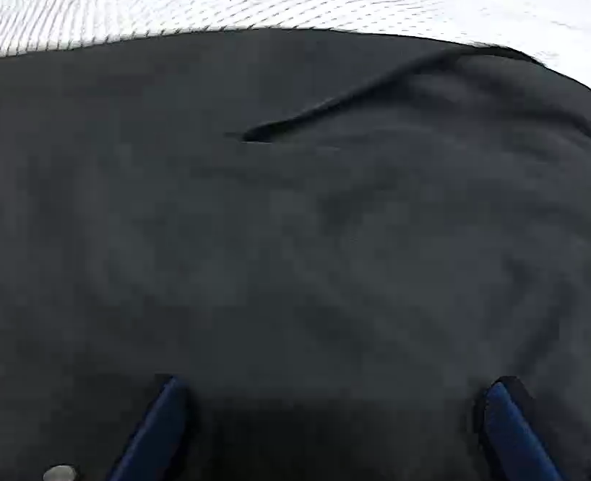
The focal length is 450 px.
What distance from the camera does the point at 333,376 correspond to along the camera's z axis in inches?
4.56

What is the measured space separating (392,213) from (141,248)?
3.34 inches

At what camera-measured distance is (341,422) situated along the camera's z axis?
0.108 m

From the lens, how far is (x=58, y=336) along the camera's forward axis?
11.9 cm

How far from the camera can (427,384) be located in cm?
11.4

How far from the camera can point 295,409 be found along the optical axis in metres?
0.110

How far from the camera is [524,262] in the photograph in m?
0.140

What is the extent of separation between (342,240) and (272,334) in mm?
39

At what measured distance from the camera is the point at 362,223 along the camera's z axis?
14.6 centimetres

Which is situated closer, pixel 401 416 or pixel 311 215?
pixel 401 416

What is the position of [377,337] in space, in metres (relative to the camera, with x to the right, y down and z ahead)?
(0.023, 0.028, 0.123)

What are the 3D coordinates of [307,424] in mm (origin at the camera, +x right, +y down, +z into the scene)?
(3, 48, 108)

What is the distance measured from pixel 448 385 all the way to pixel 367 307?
33 mm

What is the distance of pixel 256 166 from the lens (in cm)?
15.9

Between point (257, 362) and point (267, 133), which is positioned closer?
point (257, 362)

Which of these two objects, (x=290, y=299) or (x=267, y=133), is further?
(x=267, y=133)

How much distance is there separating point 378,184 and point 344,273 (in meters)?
0.040

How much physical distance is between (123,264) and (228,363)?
47 millimetres

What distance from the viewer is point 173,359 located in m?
0.117

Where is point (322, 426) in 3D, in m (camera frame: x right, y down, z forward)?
(0.007, 0.048, 0.108)
